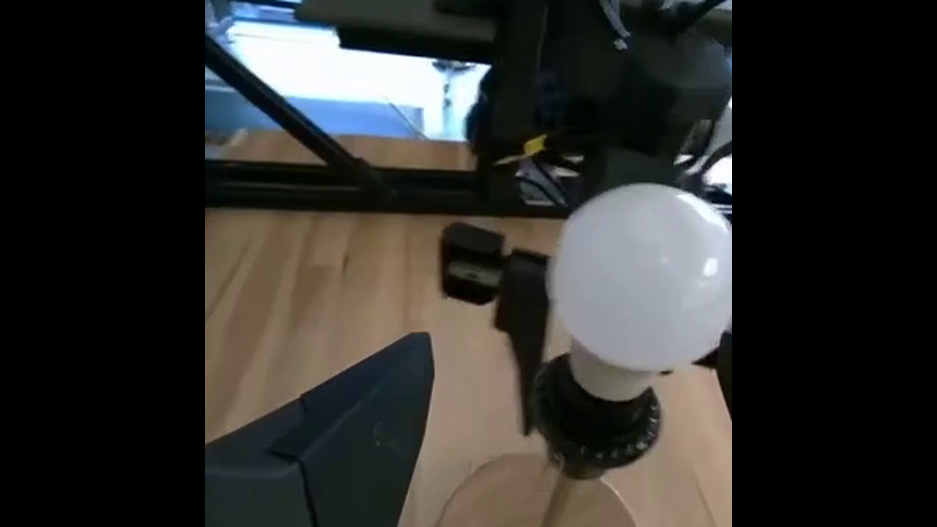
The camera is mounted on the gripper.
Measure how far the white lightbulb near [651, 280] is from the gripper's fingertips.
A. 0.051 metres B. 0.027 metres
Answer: A
